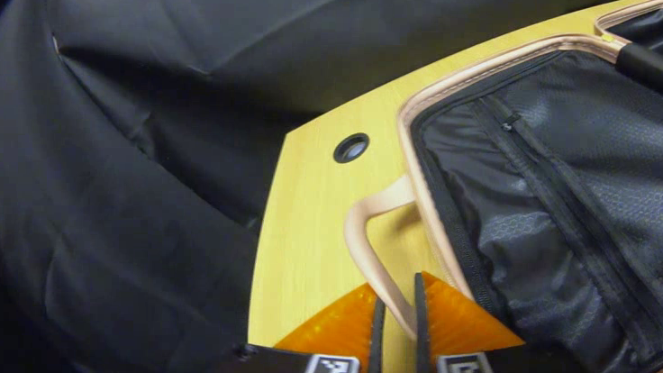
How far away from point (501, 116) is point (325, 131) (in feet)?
0.882

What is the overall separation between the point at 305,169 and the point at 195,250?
10.24 inches

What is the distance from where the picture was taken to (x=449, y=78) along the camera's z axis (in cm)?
22.7

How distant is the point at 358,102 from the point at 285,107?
0.396 ft

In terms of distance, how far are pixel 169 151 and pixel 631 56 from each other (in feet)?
2.085

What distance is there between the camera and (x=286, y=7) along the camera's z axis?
315 millimetres

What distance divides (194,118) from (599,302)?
0.548 metres

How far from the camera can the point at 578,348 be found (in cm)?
8.0

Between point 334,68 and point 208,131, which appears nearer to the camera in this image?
point 334,68

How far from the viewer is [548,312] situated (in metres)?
0.102

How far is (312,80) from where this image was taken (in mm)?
403

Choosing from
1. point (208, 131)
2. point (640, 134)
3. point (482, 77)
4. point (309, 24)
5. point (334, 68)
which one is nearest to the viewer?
point (640, 134)

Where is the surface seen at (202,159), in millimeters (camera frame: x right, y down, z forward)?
(-240, -49, 484)

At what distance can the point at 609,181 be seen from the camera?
0.372 ft

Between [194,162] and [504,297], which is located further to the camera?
[194,162]

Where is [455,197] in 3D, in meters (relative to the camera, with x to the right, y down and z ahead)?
(0.082, 0.010, 0.178)

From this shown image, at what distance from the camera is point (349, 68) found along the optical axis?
1.268ft

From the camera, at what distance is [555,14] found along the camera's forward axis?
0.269 metres

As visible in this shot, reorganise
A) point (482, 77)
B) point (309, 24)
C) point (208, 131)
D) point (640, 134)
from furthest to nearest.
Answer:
1. point (208, 131)
2. point (309, 24)
3. point (482, 77)
4. point (640, 134)

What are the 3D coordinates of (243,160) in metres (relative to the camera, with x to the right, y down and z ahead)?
(-0.164, -0.049, 0.511)

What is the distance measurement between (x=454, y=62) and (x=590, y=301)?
0.377 m

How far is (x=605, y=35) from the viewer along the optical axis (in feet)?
0.453

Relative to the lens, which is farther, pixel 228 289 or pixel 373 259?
pixel 228 289
